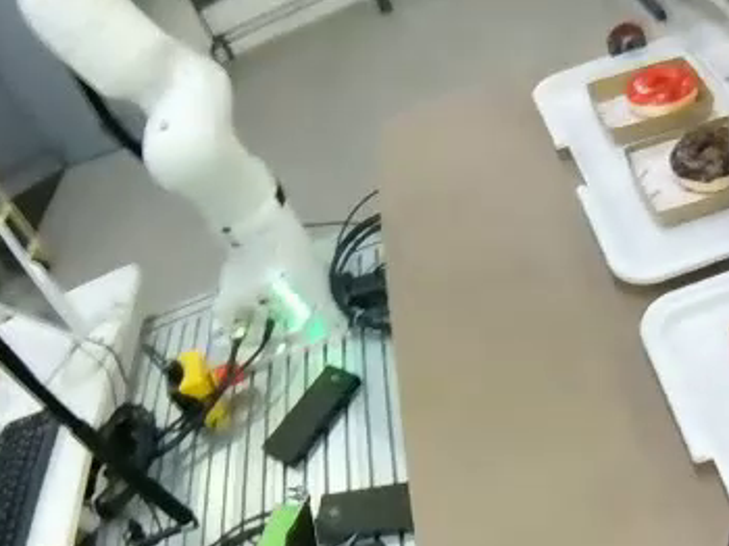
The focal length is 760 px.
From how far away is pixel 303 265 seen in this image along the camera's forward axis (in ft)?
3.540

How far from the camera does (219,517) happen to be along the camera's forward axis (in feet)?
3.035

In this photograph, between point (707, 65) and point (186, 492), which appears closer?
point (707, 65)

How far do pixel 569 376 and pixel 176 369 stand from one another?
1.936 ft

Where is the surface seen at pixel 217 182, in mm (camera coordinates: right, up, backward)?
(-191, 116, -962)

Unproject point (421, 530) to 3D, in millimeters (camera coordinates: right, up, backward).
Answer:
(45, -219, -620)

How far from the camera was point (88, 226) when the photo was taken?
3.706m

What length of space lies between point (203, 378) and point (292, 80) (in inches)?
119.70

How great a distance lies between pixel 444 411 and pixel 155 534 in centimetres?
43.0

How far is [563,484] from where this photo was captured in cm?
59.2

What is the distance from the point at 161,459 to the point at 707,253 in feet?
2.568

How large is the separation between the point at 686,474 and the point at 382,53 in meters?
3.325

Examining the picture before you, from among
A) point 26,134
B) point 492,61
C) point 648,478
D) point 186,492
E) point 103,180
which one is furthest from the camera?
point 26,134

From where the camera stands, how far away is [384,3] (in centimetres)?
407.8

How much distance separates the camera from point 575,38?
116.97 inches

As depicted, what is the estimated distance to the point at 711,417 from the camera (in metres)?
0.565

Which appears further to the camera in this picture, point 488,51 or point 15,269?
point 488,51

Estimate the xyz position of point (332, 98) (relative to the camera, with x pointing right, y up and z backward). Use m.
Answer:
(-0.163, 0.805, -3.459)

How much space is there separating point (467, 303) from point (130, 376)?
0.670m

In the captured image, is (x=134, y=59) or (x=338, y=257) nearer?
(x=134, y=59)

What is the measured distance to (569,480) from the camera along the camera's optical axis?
23.31 inches

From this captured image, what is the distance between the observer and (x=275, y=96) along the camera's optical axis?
3.755 meters

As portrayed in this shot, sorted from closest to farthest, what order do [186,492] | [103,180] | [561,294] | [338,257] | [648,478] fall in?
1. [648,478]
2. [561,294]
3. [186,492]
4. [338,257]
5. [103,180]
